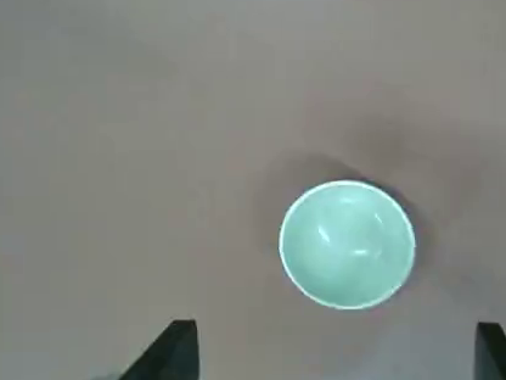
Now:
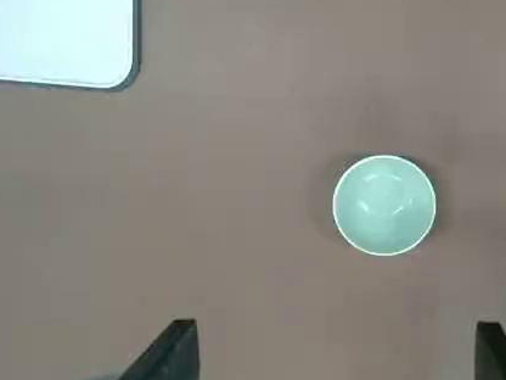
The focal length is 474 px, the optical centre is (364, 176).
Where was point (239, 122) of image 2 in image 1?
[216, 61]
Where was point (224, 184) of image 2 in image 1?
[166, 128]
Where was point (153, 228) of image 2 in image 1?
[57, 141]
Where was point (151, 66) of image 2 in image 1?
out of view
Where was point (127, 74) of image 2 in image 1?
out of view
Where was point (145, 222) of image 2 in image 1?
[49, 129]
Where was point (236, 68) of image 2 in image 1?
out of view
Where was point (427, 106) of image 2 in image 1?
[451, 147]
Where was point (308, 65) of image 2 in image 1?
[332, 31]
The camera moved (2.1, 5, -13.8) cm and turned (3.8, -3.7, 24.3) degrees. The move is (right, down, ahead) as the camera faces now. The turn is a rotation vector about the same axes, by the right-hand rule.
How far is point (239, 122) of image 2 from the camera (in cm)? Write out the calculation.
In image 1: (216, 61)
Lens distortion: small
Without the rotation = (216, 61) rotated by (-3.8, 3.7, -24.3) degrees = (223, 157)
Parallax in y = 157 - 122 = 35 px
Pixels from centre = 157 - 176 = -19 px
Depth = (focal length * move down - pixels from centre * move ahead) / parallax = (474 * 5 - (-19) * (-13.8)) / 35 = (2370 - 262.2) / 35 = 2107.8 / 35 = 60.2 cm
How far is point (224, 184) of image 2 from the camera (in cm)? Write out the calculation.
In image 1: (166, 128)
Lens distortion: small
Without the rotation = (166, 128) rotated by (-3.8, 3.7, -24.3) degrees = (204, 237)
Parallax in y = 237 - 184 = 53 px
Pixels from centre = 237 - 176 = 61 px
Depth = (focal length * move down - pixels from centre * move ahead) / parallax = (474 * 5 - 61 * (-13.8)) / 53 = (2370 - (-841.8)) / 53 = 3211.8 / 53 = 60.6 cm
